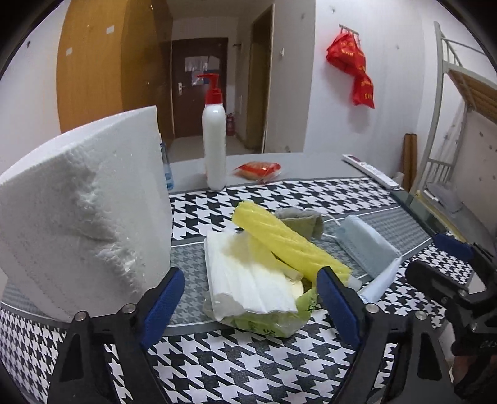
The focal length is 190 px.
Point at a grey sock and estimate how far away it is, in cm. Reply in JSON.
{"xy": [301, 221], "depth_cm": 19.3}
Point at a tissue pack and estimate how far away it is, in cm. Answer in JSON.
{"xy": [248, 280], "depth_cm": 14.0}
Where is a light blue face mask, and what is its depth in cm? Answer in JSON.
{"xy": [367, 245], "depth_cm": 19.4}
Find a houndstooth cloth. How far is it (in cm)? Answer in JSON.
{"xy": [248, 367], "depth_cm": 12.0}
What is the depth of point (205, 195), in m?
0.320
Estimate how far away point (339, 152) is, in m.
1.413
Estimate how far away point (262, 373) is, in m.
0.116
